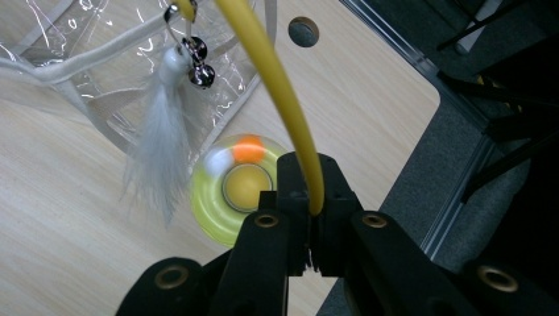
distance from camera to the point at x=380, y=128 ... 44.7 centimeters
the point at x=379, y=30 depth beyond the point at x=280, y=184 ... 111.5 centimeters
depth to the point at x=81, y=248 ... 33.2 centimeters
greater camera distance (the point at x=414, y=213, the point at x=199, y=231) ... the point at x=414, y=213
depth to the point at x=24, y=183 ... 32.6 centimeters
